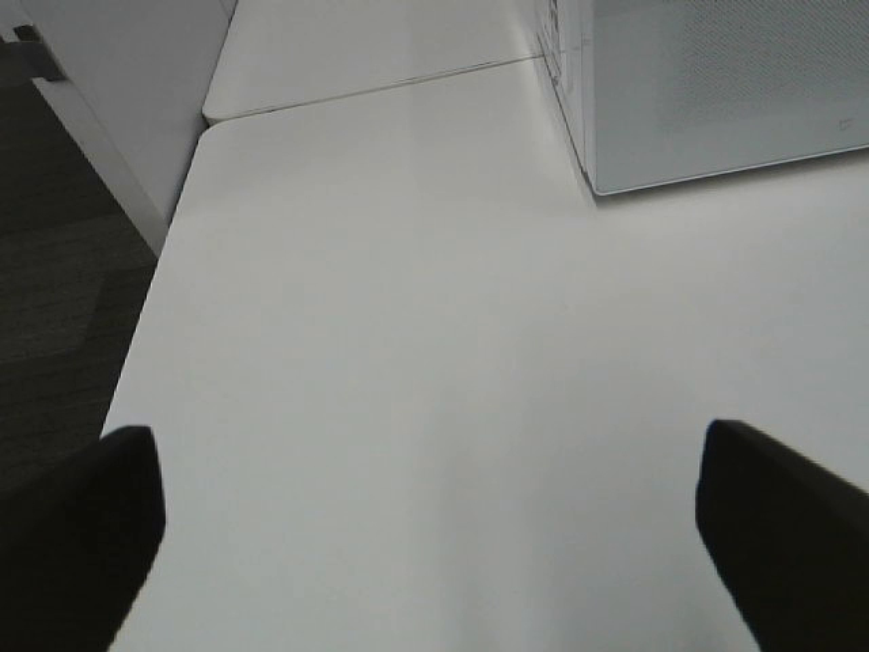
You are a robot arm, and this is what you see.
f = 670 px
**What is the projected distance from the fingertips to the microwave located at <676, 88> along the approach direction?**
Looks like 37.1 centimeters.

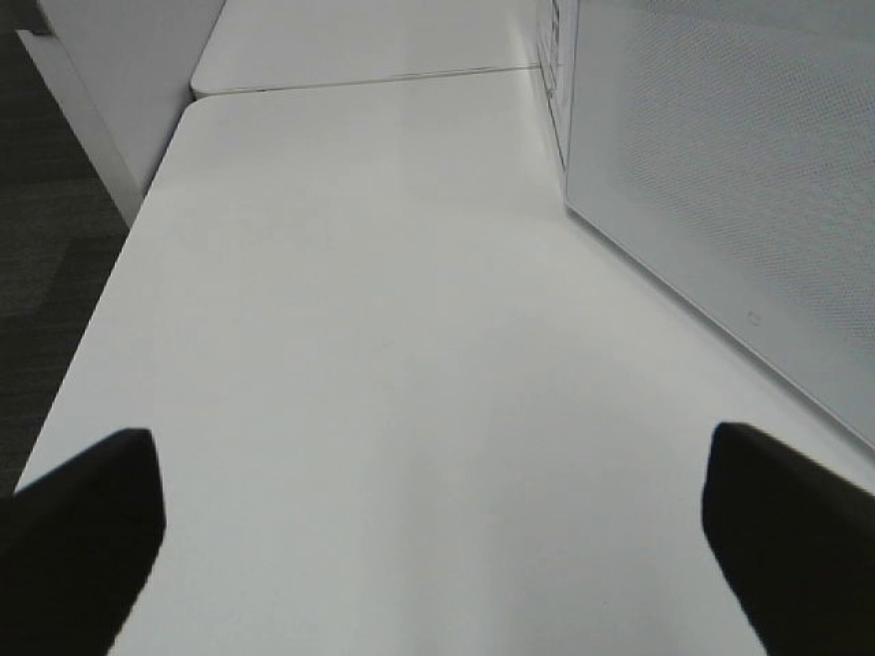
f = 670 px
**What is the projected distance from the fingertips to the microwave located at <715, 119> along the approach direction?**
Looks like 27.0 centimeters.

